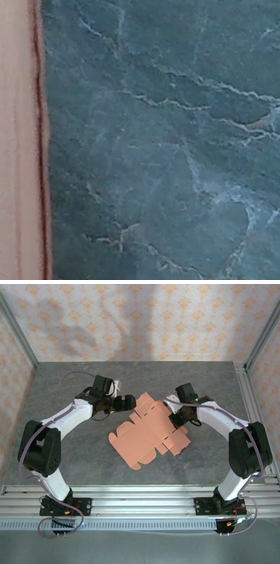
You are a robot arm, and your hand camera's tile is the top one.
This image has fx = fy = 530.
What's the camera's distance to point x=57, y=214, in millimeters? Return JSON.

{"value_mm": 157}

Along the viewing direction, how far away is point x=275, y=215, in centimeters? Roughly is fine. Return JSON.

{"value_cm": 17}

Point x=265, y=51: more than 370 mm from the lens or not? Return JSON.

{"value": false}

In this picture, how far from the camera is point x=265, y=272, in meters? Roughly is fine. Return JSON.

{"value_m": 0.17}

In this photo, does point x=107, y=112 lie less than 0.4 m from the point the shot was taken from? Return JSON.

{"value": true}

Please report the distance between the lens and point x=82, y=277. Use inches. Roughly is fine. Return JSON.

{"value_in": 6}

